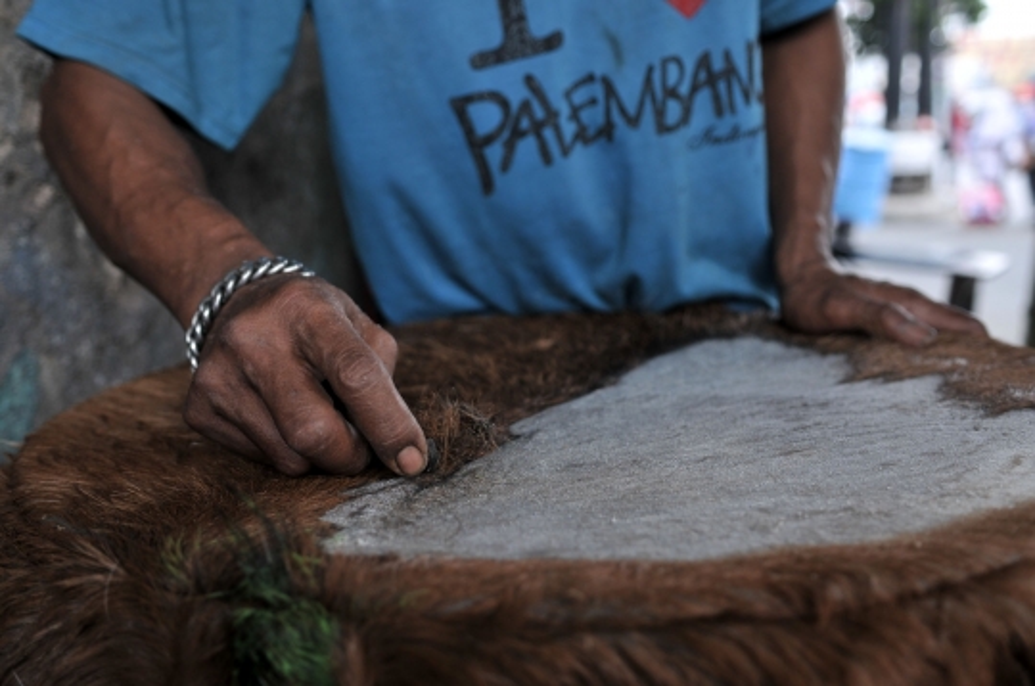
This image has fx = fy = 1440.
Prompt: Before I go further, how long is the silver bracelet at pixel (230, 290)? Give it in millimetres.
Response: My estimate is 68 millimetres.

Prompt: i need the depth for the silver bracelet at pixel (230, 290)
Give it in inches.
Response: It's 30.0 inches away.

